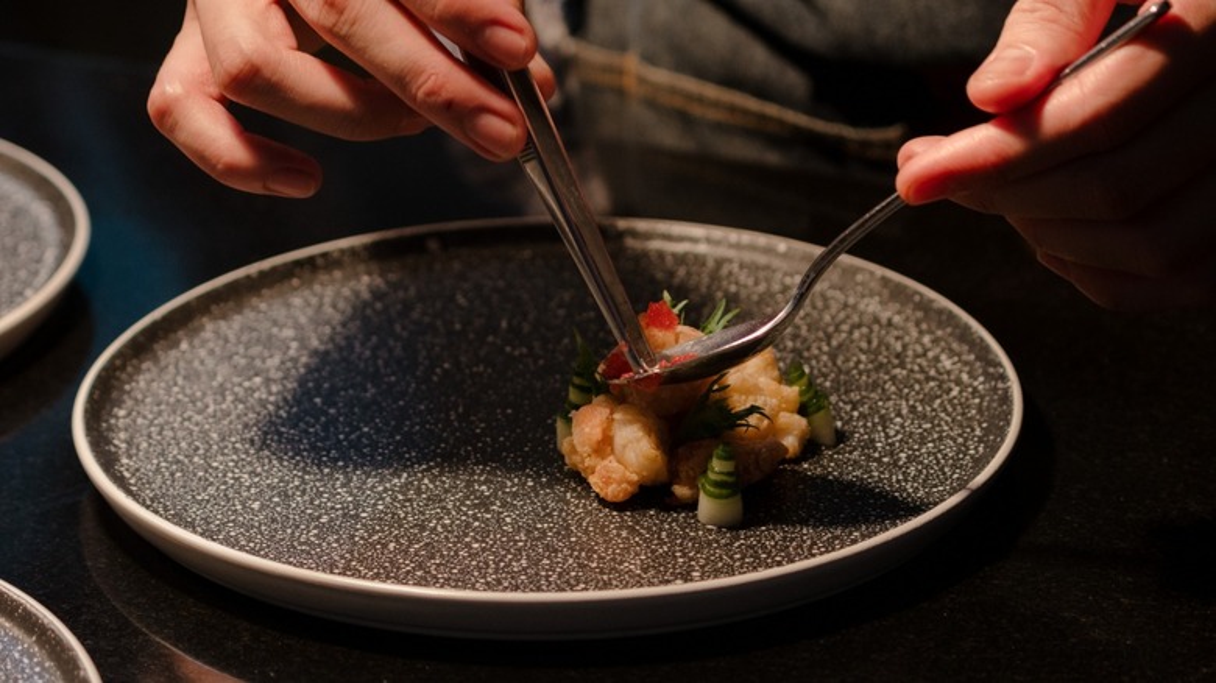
The metal tweezer at 571,209 sits 56.4 centimetres from the camera.
The true width of the metal tweezer at 571,209 is 1.0 centimetres.
